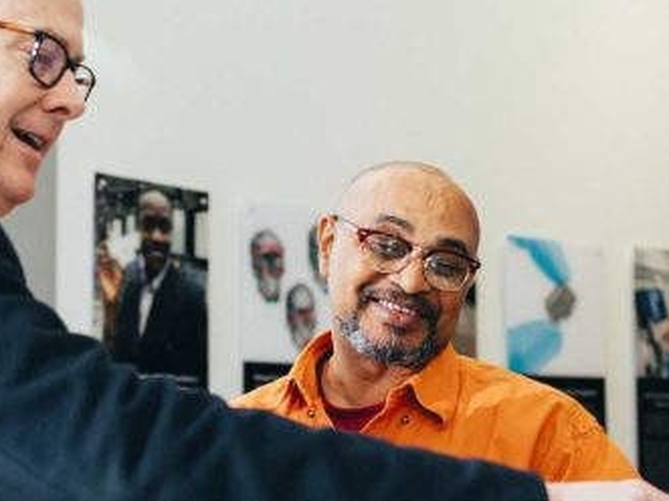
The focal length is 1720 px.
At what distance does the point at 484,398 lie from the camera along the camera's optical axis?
108 inches

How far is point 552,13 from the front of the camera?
601 centimetres

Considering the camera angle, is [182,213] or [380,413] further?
[182,213]

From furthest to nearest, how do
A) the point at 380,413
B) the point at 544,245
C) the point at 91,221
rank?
the point at 544,245 > the point at 91,221 > the point at 380,413

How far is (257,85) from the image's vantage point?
16.1ft

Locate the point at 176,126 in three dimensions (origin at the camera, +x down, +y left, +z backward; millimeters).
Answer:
(-338, 429, -4667)

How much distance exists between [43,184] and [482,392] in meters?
1.85

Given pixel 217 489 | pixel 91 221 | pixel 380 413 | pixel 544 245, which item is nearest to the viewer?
pixel 217 489

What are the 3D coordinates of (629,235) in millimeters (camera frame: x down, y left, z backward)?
(-54, -1051, -6202)

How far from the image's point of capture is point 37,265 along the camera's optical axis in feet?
13.9

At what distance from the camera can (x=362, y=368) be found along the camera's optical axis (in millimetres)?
2813

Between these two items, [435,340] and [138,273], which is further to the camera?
[138,273]

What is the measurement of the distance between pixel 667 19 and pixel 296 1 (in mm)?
1981

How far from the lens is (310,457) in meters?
1.19

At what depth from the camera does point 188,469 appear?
1163 mm

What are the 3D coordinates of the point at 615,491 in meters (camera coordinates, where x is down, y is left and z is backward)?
(0.17, -0.20, -1.23)

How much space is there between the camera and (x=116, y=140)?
449cm

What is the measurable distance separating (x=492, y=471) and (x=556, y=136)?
480 cm

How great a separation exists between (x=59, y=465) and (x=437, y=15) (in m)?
4.50

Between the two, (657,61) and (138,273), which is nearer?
(138,273)

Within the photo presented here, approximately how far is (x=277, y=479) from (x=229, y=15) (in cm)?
378

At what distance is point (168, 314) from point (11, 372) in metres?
3.38

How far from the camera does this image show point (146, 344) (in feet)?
14.7
